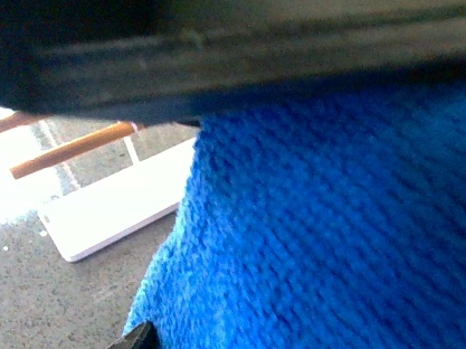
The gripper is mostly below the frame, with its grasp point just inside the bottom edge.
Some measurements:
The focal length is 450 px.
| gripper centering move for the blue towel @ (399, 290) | Right 0.6cm, up 3.4cm. |
